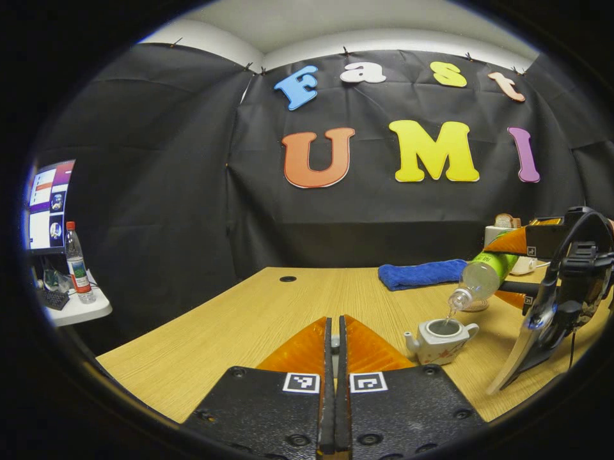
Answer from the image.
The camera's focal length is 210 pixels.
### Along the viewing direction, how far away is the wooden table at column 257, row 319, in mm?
362 mm.

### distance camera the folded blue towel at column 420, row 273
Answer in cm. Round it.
50 cm.

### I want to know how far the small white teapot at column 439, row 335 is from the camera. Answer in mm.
160 mm.

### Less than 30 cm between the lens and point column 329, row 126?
No.

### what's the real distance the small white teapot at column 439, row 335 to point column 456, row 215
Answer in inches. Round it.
24 in.

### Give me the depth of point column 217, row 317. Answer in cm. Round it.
36 cm.

